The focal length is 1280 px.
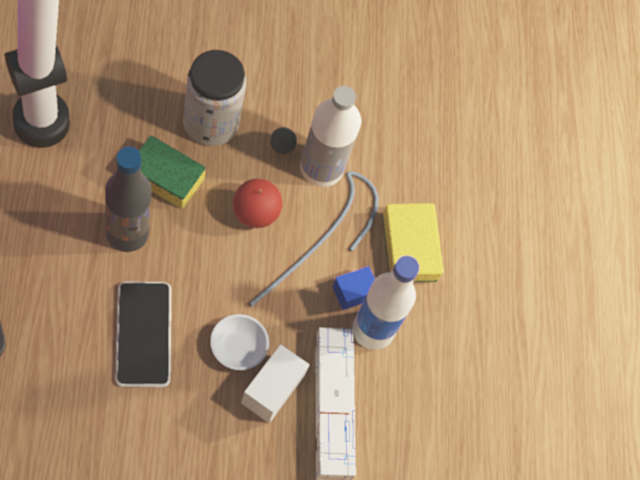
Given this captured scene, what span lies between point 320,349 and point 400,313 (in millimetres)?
137

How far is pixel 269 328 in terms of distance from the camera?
1768 mm

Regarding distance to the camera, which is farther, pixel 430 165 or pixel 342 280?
pixel 430 165

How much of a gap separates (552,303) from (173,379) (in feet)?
1.820

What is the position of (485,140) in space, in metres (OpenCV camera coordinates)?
(0.250, -0.151, 1.939)

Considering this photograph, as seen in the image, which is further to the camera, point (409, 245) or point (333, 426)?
point (409, 245)

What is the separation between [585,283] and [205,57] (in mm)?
637

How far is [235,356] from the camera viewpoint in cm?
174.1

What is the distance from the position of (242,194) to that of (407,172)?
0.877 feet

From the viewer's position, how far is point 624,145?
197.2 centimetres

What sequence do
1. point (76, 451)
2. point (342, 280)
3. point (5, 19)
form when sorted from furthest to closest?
point (5, 19) > point (342, 280) > point (76, 451)

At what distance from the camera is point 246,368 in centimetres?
171.7

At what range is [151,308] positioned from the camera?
1746 mm

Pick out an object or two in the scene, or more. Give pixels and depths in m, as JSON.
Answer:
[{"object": "sponge", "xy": [413, 238], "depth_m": 1.817}, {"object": "block", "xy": [353, 287], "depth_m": 1.772}]

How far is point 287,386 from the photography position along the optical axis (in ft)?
5.525

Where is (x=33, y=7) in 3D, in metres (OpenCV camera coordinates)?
(-0.325, -0.264, 1.453)

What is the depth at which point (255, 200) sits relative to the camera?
5.817ft

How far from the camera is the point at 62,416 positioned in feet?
5.505
